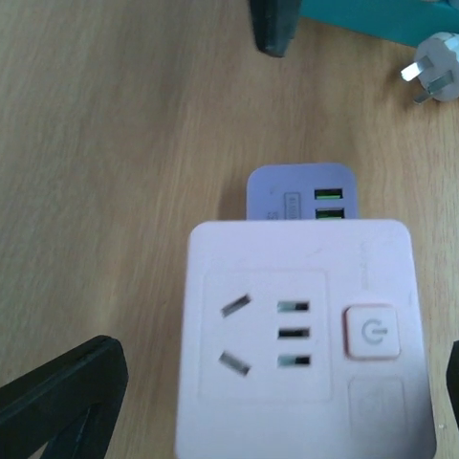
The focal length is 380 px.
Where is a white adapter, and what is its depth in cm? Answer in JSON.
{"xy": [303, 349], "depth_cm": 8.9}
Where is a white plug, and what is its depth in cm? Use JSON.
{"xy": [454, 64], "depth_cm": 18.6}
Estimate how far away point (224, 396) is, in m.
0.086
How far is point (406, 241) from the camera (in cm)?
9.8
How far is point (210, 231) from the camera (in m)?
0.099
